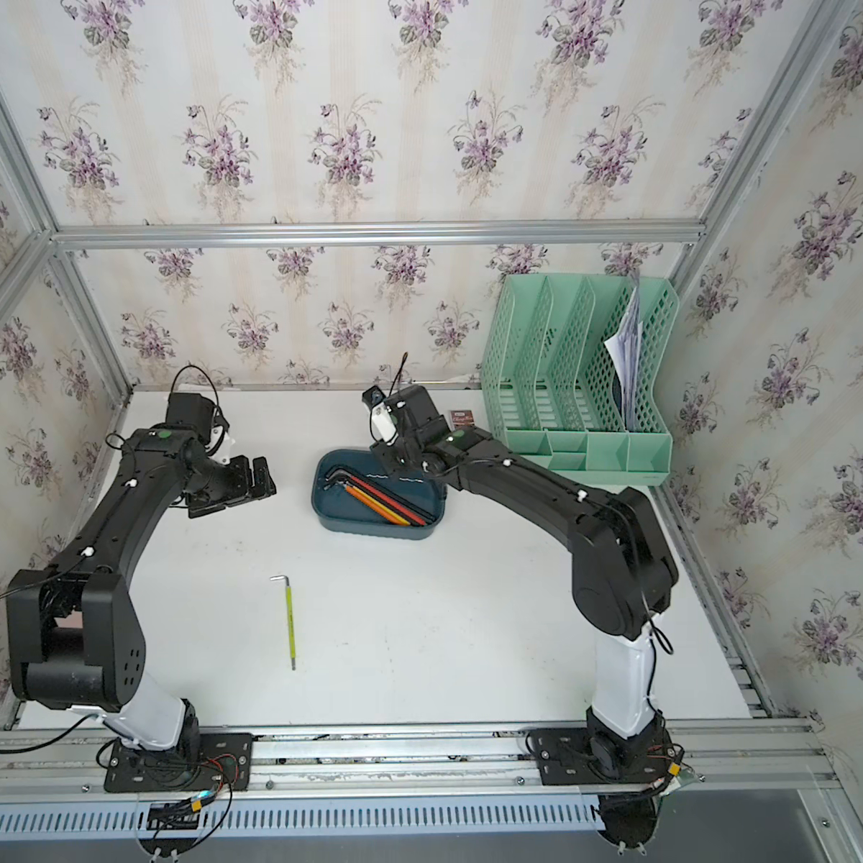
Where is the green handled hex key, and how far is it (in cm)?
(292, 628), 86.9 cm
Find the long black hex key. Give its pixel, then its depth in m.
(338, 467), 1.049 m
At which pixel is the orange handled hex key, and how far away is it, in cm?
(377, 509), 100.7 cm
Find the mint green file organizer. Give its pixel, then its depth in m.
(580, 375), 1.248 m
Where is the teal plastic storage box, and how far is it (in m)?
(340, 512), 1.062 m
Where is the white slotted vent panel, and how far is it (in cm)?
(524, 815), 70.9 cm
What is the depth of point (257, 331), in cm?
116.1
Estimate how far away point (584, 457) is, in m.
1.033
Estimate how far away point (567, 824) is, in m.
0.708
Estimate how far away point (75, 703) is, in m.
0.493
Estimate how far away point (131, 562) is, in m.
0.510
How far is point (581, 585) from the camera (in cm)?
53.1
